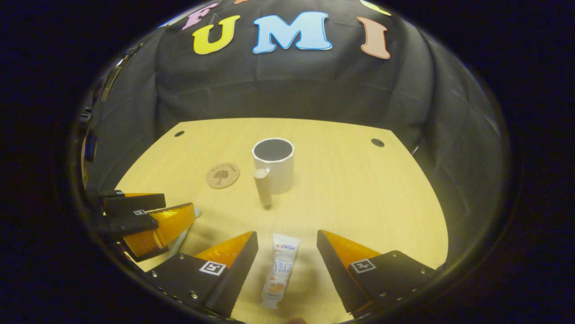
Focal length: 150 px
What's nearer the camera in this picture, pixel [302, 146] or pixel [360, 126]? Pixel [302, 146].
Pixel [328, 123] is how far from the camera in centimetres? 56.1 cm.
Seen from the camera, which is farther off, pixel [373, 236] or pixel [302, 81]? Pixel [302, 81].
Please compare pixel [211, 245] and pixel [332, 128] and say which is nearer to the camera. Pixel [211, 245].
